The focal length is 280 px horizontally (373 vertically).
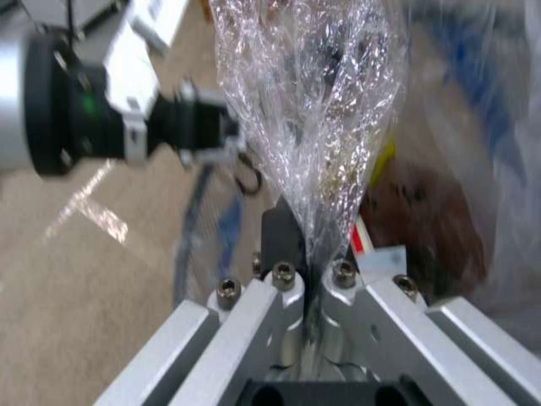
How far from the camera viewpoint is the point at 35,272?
76.8 centimetres

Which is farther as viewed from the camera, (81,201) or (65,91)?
(81,201)

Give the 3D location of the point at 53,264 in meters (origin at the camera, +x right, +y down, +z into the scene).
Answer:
(-0.608, 0.125, 0.769)

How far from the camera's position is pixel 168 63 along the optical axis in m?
1.25

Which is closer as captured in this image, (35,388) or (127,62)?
(127,62)

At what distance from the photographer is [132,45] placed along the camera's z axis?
17.7cm

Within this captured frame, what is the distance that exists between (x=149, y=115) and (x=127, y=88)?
0.02 meters

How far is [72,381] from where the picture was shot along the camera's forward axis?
58.4 centimetres

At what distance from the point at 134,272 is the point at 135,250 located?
0.173ft

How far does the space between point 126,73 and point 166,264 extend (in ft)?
1.90

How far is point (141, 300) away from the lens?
66.1cm

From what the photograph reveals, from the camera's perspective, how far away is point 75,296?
0.70 meters

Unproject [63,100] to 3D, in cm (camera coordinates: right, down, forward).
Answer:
(-12.4, -4.7, 16.4)

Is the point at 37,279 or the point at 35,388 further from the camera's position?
the point at 37,279

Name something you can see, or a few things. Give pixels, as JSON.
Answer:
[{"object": "crumpled clear wrapper", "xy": [310, 113]}]

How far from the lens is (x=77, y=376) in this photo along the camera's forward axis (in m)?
0.59

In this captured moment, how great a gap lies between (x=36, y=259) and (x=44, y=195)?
0.777 ft

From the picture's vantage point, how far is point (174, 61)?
1.24 m
